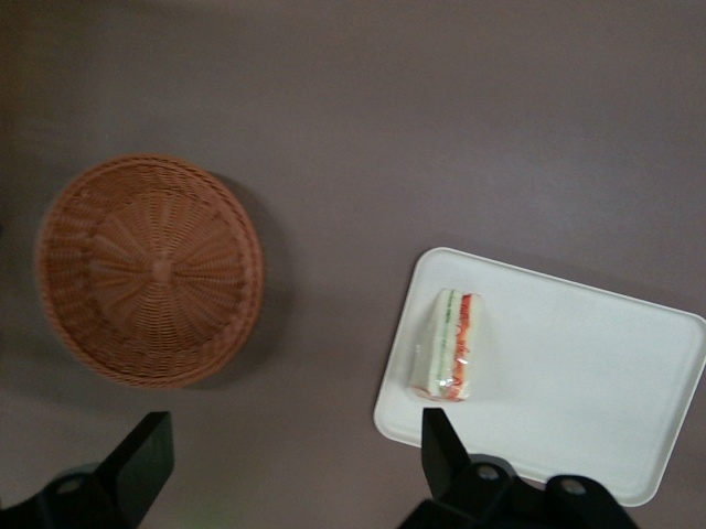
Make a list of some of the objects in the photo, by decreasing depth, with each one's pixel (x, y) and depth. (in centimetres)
brown wicker basket: [150, 272], 57.1 cm
wrapped sandwich: [445, 346], 55.2 cm
white rectangular tray: [566, 377], 54.7 cm

